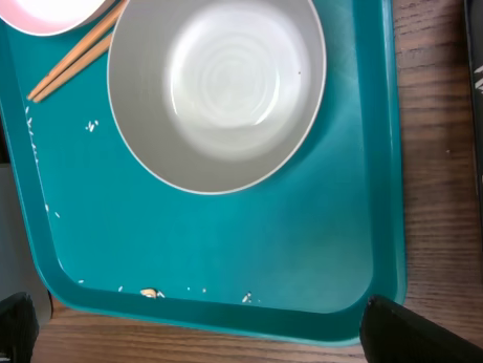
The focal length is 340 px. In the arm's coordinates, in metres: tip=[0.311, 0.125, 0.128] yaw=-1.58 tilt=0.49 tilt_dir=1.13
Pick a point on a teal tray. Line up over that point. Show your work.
Teal tray: pixel (294, 241)
Spot straight below the gripper: (290, 200)
Error right in the picture ≈ 0.004 m
Error up in the picture ≈ -0.027 m
Picture right, in the arm's axes = (cos(yaw), sin(yaw)) = (cos(-1.58), sin(-1.58)) = (-0.009, -1.000)
Picture up, in the arm's axes = (-sin(yaw), cos(yaw)) = (1.000, -0.009)
Move = error right · picture right + error up · picture up = 0.004 · (-0.009, -1.000) + (-0.027) · (1.000, -0.009) = (-0.027, -0.004) m
New position = tip + move = (0.311, 0.125) + (-0.027, -0.004) = (0.284, 0.121) m
Distance to move = √((-0.027)² + (-0.004)²) = 0.027 m
Already lined up (within 0.02 m)? 0.027 ≥ 0.02, so no
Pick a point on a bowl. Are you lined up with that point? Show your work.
Bowl: pixel (217, 63)
Spot straight below the gripper: (290, 200)
Error right in the picture ≈ -0.051 m
Error up in the picture ≈ 0.083 m
Picture right, in the arm's axes = (cos(yaw), sin(yaw)) = (cos(-1.58), sin(-1.58)) = (-0.009, -1.000)
Picture up, in the arm's axes = (-sin(yaw), cos(yaw)) = (1.000, -0.009)
Move = error right · picture right + error up · picture up = -0.051 · (-0.009, -1.000) + 0.083 · (1.000, -0.009) = (0.083, 0.050) m
New position = tip + move = (0.311, 0.125) + (0.083, 0.050) = (0.394, 0.175) m
Distance to move = √(0.083² + 0.050²) = 0.097 m
Lined up (within 0.02 m)? 0.097 ≥ 0.02, so no
